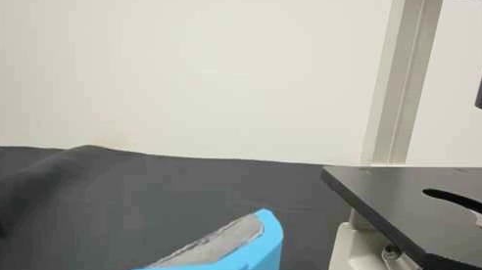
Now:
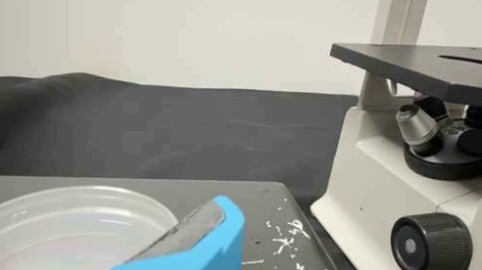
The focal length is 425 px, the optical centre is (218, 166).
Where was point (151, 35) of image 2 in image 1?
[158, 109]
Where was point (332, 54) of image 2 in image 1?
[322, 179]
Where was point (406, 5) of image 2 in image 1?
[392, 127]
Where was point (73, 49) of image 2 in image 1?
[84, 121]
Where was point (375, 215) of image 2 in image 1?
out of view
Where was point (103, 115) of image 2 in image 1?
[108, 195]
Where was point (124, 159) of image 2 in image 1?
[125, 250]
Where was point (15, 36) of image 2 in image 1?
[29, 109]
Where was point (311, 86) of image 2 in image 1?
[313, 157]
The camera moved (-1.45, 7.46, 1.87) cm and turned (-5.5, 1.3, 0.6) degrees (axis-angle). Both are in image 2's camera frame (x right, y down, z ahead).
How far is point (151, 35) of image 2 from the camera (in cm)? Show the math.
Same point in image 1: (158, 109)
Lens distortion: small
With the camera's turn undone = (158, 109) rotated by (5.5, -1.3, -0.6) degrees = (146, 67)
Shift in y = 67 - 35 = 32 px
Pixels from centre = 67 - 166 = -99 px
Depth = (focal length * move down - pixels from centre * move ahead) / shift = (425 * 7.46 - (-99) * 1.87) / 32 = (3170.5 - (-185.13)) / 32 = 3355.63 / 32 = 104.9 cm
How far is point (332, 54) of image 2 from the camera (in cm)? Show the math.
Same point in image 1: (322, 179)
Lens distortion: small
With the camera's turn undone = (322, 179) rotated by (5.5, -1.3, -0.6) degrees = (312, 137)
Shift in y = 137 - 54 = 83 px
Pixels from centre = 137 - 166 = -29 px
Depth = (focal length * move down - pixels from centre * move ahead) / shift = (425 * 7.46 - (-29) * 1.87) / 83 = (3170.5 - (-54.23)) / 83 = 3224.73 / 83 = 38.9 cm
